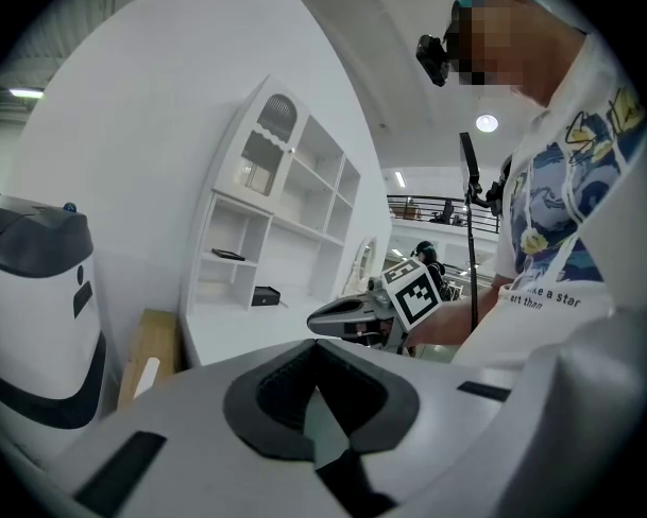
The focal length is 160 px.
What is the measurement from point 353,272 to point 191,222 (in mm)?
1668

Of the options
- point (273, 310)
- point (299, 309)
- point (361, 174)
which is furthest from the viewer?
point (361, 174)

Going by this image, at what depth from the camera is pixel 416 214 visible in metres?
4.557

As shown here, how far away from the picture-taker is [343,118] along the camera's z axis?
1.233 metres

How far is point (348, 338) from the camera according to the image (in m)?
0.230

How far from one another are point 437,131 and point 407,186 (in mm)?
2017

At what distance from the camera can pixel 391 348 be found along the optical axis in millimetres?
220

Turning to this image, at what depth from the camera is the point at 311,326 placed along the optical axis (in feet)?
0.759

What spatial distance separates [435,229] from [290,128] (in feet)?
15.277

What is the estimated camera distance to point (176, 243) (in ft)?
1.857

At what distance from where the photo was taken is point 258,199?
2.028ft

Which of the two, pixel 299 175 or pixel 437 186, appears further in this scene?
pixel 437 186

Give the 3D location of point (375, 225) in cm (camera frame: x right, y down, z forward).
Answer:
(74.7, -48.1, 222.7)

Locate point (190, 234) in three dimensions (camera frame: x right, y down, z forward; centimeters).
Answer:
(-60.9, -11.8, 60.2)

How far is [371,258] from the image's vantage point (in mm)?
2285

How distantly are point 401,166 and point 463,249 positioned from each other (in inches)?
122.60

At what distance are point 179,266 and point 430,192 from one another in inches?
245.87

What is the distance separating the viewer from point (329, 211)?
1.041 meters

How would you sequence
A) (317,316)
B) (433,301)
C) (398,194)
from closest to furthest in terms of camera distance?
(433,301), (317,316), (398,194)

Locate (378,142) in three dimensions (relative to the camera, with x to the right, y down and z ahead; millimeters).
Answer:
(1760, -3648, 4284)

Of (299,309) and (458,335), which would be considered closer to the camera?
(458,335)

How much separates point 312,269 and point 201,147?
113.6cm

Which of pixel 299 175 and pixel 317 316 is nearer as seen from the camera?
pixel 317 316
